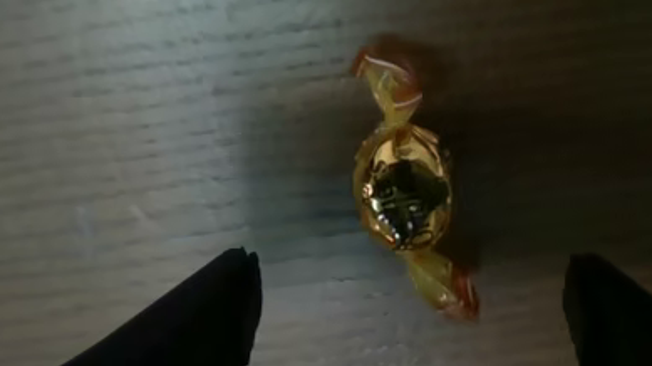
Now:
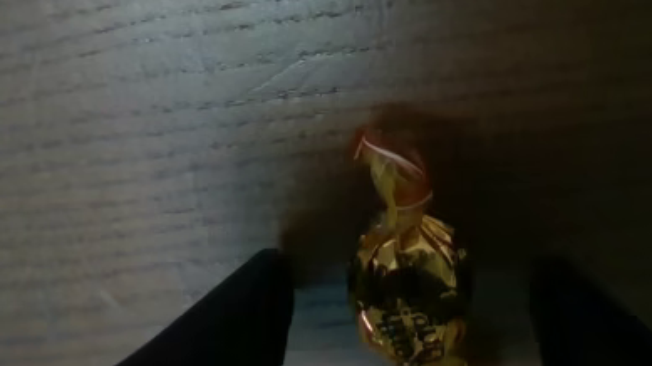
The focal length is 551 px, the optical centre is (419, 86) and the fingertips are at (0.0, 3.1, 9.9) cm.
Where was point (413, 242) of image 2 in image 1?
[407, 142]
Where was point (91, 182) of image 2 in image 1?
[126, 106]
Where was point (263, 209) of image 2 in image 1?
[275, 129]
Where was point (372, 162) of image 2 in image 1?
[371, 77]
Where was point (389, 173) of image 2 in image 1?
[386, 83]
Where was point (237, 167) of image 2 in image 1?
[253, 91]
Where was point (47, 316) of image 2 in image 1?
[86, 230]
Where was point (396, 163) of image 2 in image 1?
[391, 71]
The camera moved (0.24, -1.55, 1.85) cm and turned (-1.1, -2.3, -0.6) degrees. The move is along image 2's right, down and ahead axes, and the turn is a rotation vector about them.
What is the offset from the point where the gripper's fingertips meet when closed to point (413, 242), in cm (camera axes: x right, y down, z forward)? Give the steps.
In image 1: (407, 142)
Lens distortion: small
With the camera's turn undone = (407, 142) rotated by (1.1, 2.3, 0.6) degrees = (429, 131)
Disparity in y = 131 - 242 = -111 px
Pixels from centre = 131 - 86 = 45 px
Depth = (focal length × move down - pixels from centre × move ahead) / disparity = (551 × (-1.55) - 45 × 1.85) / (-111) = (-854.05 - 83.25) / (-111) = -937.3 / (-111) = 8.4 cm
Right of the camera = (x - centre x) × depth / focal length = (413 - 419) × 8.4 / 551 = -0.1 cm
Down from the camera = (y - centre y) × depth / focal length = (242 - 86) × 8.4 / 551 = 2.4 cm
Offset = (right, down, depth) - fingertips = (-0.1, 2.4, 8.4) - (0.0, 3.1, 9.9) = (-0.1, -0.7, -1.5) cm
If I closed now, would that point be between the fingertips? maybe
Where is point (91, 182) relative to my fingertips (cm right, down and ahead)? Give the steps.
In image 1: (126, 106)
Lens distortion: small
With the camera's turn undone = (126, 106) rotated by (1.1, 2.3, 0.6) degrees = (154, 92)
Disparity in y = 92 - 182 = -90 px
Pixels from centre = 92 - 86 = 6 px
Depth = (focal length × move down - pixels from centre × move ahead) / disparity = (551 × (-1.55) - 6 × 1.85) / (-90) = (-854.05 - 11.1) / (-90) = -865.15 / (-90) = 9.6 cm
Right of the camera = (x - centre x) × depth / focal length = (91 - 419) × 9.6 / 551 = -5.7 cm
Down from the camera = (y - centre y) × depth / focal length = (182 - 86) × 9.6 / 551 = 1.7 cm
Offset = (right, down, depth) - fingertips = (-5.7, 1.7, 9.6) - (0.0, 3.1, 9.9) = (-5.7, -1.4, -0.3) cm
If I closed now, would that point be between the fingertips? no
